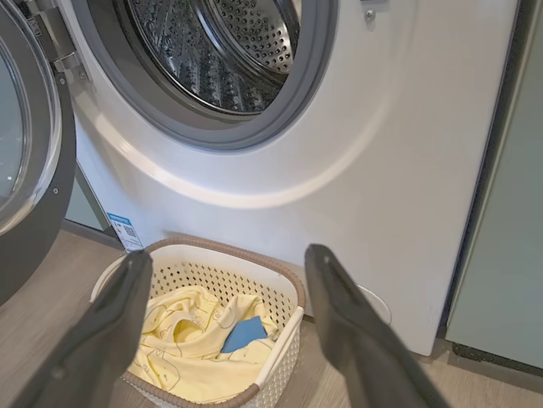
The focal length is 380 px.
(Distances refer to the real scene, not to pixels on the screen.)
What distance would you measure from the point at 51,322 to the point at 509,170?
0.771m

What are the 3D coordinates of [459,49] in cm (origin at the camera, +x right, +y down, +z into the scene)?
(13.2, -10.9, 27.8)

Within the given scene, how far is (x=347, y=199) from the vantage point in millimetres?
408

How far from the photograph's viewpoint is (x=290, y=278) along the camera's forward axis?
0.505m

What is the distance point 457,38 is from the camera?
274 mm

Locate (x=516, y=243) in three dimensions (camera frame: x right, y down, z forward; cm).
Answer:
(21.9, 3.6, 35.4)

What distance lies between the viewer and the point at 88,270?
79.2cm

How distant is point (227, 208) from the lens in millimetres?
512

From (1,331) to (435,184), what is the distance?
81.5cm

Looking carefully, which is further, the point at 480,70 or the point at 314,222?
the point at 314,222

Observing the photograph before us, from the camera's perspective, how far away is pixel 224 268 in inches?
22.80

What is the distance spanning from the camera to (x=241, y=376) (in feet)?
1.468

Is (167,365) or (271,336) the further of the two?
(271,336)

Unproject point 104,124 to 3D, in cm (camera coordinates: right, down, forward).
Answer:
(-24.9, -11.8, 53.7)

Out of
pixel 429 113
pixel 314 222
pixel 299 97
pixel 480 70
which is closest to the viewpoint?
pixel 480 70

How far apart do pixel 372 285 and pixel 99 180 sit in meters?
0.475

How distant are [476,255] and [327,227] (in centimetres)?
15.0

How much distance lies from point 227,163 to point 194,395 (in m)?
0.293

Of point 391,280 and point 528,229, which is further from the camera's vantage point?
point 391,280

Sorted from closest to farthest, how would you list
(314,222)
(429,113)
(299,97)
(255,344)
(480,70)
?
1. (480,70)
2. (429,113)
3. (299,97)
4. (314,222)
5. (255,344)

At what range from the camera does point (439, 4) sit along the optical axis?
0.266 metres

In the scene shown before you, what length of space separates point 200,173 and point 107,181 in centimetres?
21.1

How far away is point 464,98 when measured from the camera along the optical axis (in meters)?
0.297
